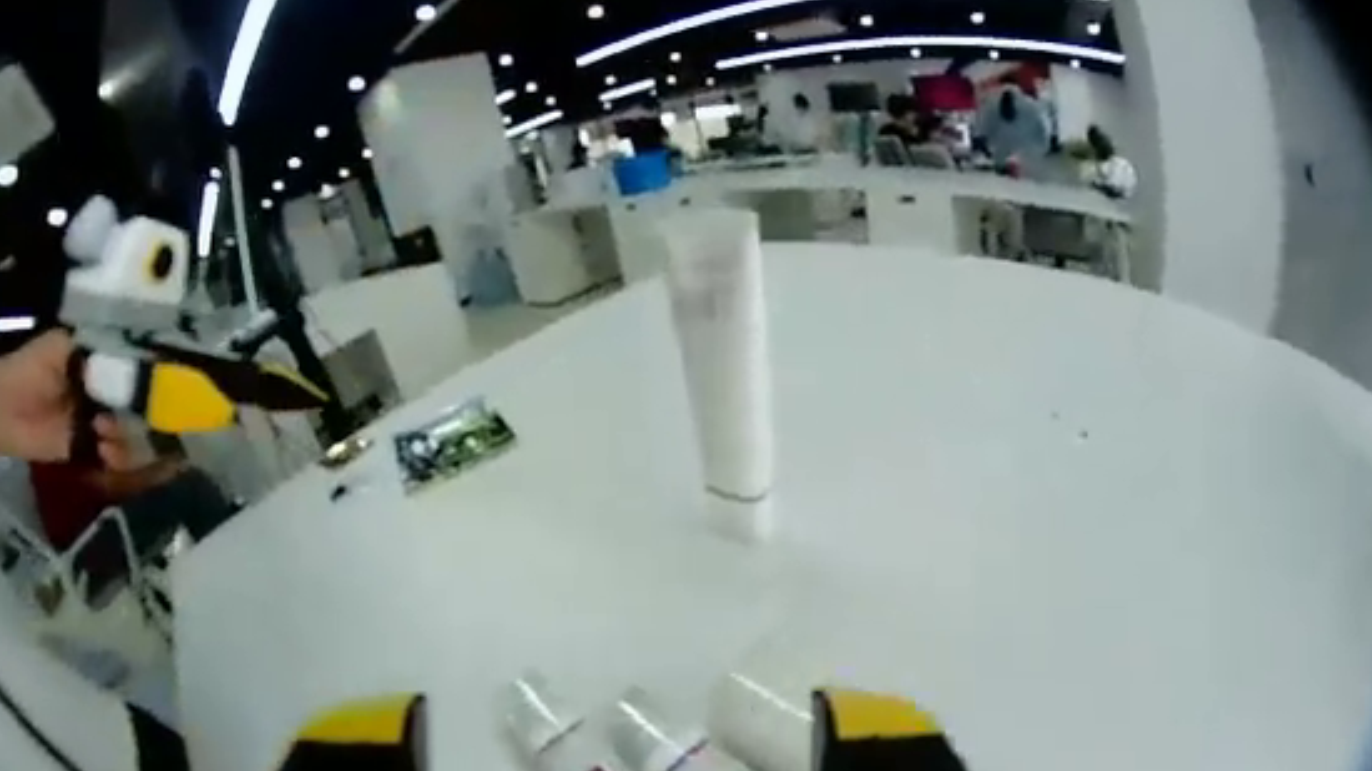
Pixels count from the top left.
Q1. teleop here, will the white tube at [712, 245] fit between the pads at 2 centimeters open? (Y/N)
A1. N

